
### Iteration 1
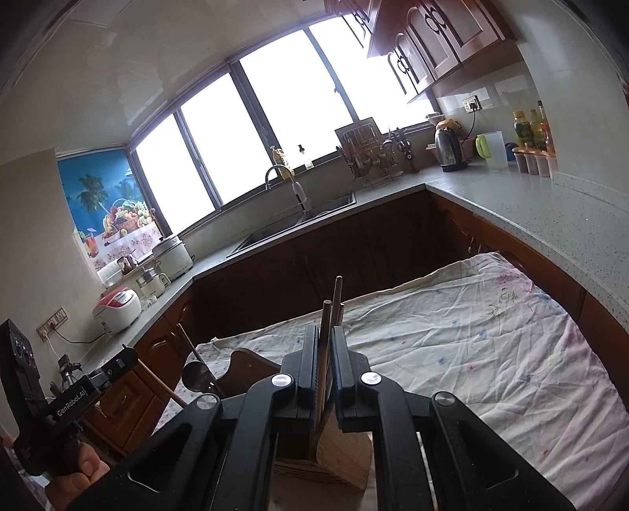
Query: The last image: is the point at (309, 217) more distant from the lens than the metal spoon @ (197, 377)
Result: Yep
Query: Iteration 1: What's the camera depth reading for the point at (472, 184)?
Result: 0.716 metres

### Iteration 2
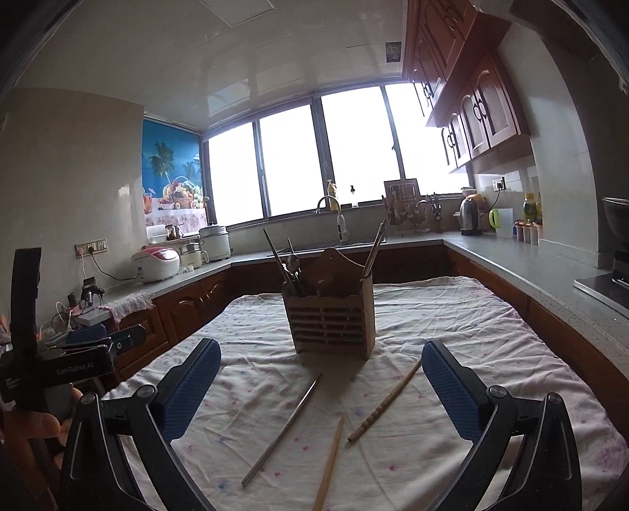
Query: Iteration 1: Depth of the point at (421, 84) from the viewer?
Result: 0.954 metres
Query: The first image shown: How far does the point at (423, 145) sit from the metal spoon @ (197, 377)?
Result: 1.657 metres
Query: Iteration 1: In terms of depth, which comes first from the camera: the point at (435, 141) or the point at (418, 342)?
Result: The point at (418, 342)
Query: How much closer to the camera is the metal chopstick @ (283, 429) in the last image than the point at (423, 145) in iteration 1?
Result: 1.078 metres
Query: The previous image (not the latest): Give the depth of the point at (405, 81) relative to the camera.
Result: 1.130 metres
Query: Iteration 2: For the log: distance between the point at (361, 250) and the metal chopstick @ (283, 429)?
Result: 1.238 metres
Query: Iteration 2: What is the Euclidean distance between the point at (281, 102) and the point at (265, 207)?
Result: 1.127 metres
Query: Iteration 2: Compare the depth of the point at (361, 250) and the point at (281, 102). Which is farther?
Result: The point at (281, 102)
